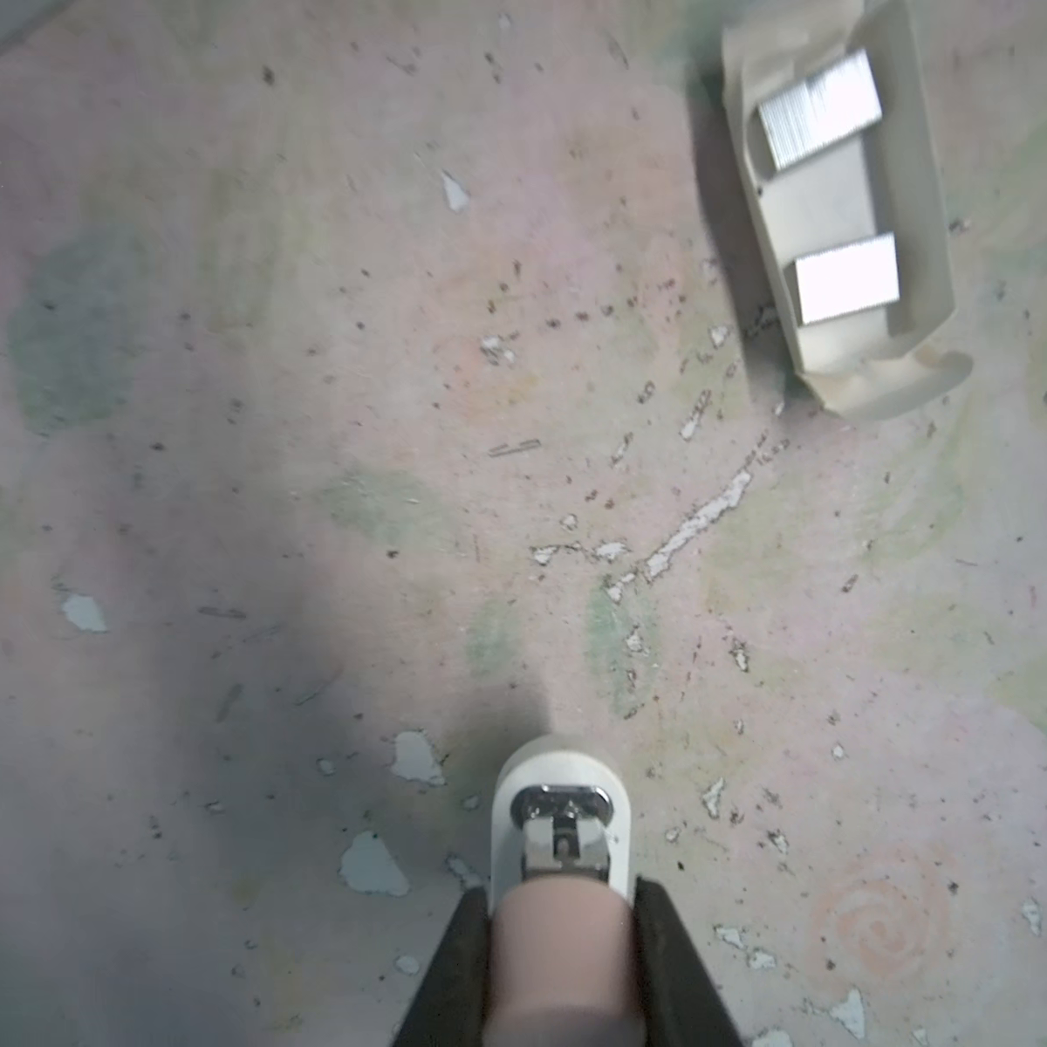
Q: If someone accidentally deleted half the image and the thin silver staple strips survived, which half went, right or left?
A: Left
Q: To push the thin silver staple strips off the nearer of the photo's left and right edges, which side of it do I poke, right or left?
A: Left
